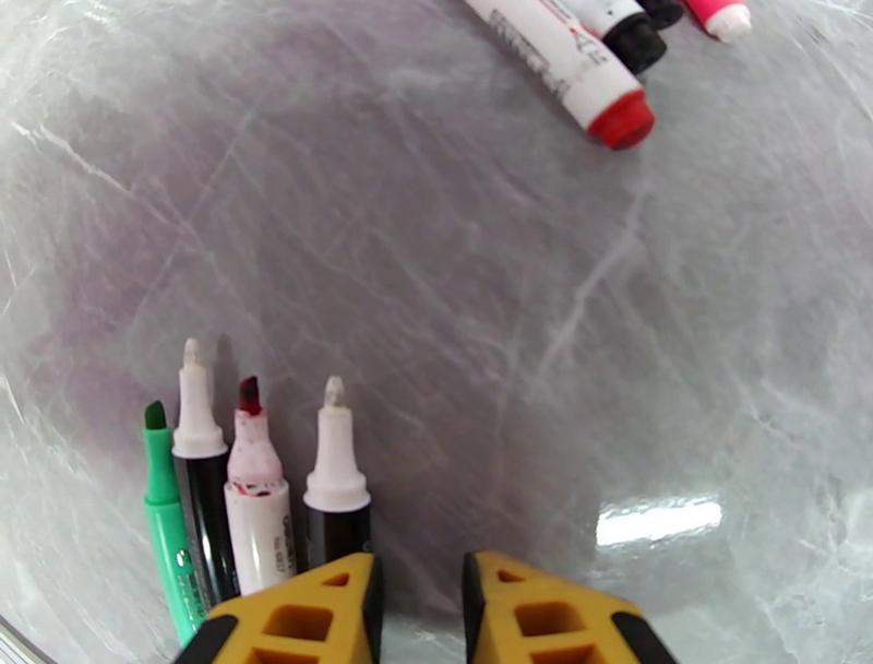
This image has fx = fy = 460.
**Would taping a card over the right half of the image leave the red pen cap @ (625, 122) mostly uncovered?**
No.

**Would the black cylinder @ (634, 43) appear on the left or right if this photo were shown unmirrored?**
Right.

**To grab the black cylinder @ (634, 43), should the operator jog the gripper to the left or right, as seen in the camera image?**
Right.

